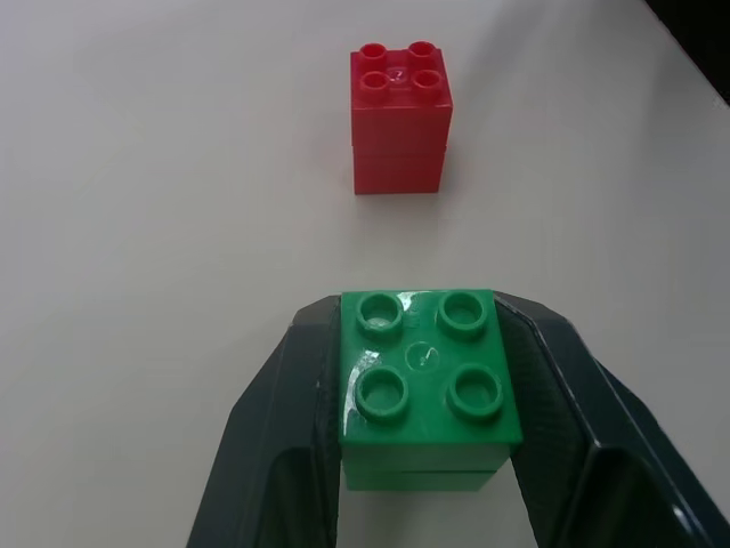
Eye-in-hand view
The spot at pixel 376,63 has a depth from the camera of 142 mm.
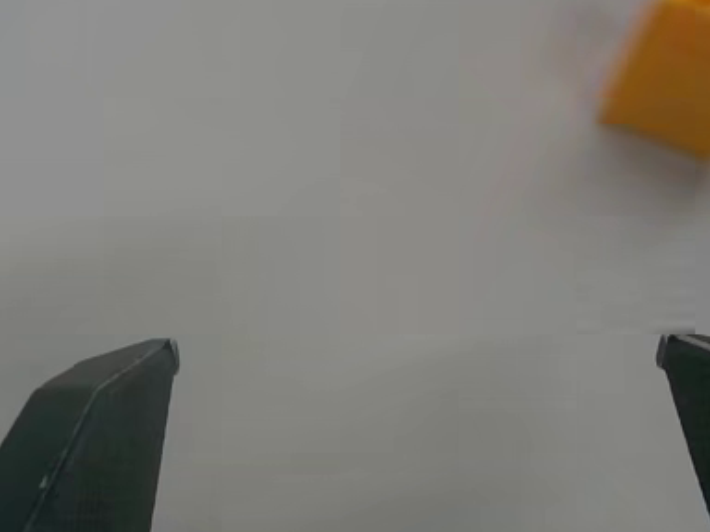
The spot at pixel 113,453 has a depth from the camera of 73 mm.
